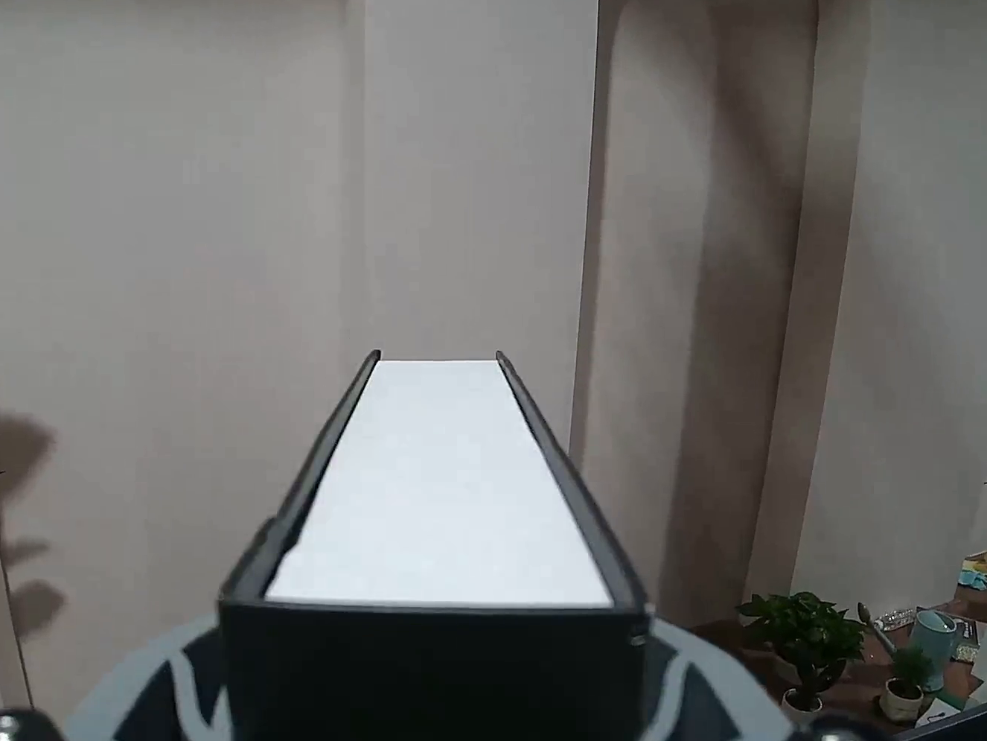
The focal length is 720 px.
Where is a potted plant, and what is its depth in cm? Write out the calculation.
Pixel: (804, 631)
Edges: (743, 604), (839, 678)
Size in pixels = √((839 - 743)² + (678 - 604)²) = 121 px
True size ≈ 31.8 cm
Depth = focal length · true size / size in pixels = 720 · 31.8 / 121 = 189.2 cm
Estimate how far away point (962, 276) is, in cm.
197.6
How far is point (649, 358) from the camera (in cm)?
193.3
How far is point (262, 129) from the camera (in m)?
1.48
